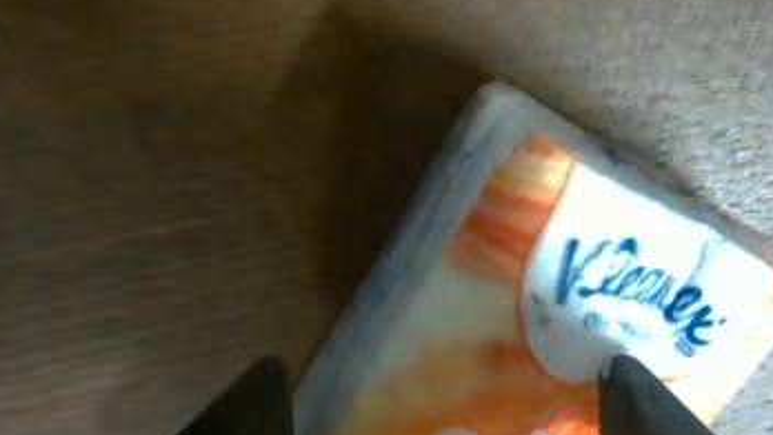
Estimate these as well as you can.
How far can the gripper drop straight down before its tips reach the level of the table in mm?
19 millimetres
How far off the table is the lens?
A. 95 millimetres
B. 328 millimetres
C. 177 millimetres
A.
